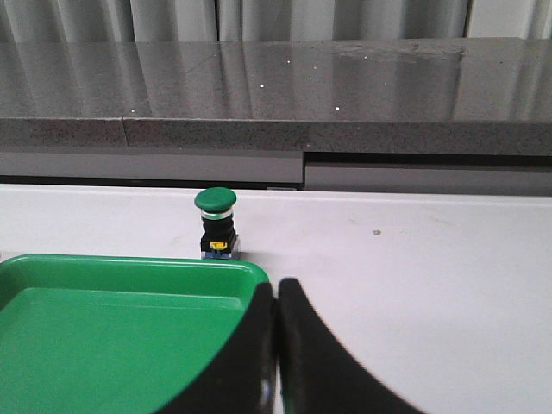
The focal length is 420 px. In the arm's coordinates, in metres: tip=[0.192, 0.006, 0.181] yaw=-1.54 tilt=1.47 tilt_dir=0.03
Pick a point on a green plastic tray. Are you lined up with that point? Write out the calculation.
Green plastic tray: pixel (104, 334)
Spot straight below the gripper: below the image
Gap right in the image ≈ -0.144 m
Gap up in the image ≈ 0.169 m
Image right, in the arm's axes = (cos(yaw), sin(yaw)) = (cos(-1.54), sin(-1.54)) = (0.031, -1.000)
Image up, in the arm's axes = (-sin(yaw), cos(yaw)) = (1.000, 0.031)
Move = gap right · image right + gap up · image up = -0.144 · (0.031, -1.000) + 0.169 · (1.000, 0.031) = (0.165, 0.149) m
New position = tip + move = (0.192, 0.006) + (0.165, 0.149) = (0.357, 0.155) m
Distance to move = √(0.165² + 0.149²) = 0.222 m
Lined up (within 0.02 m)? 0.222 ≥ 0.02, so no
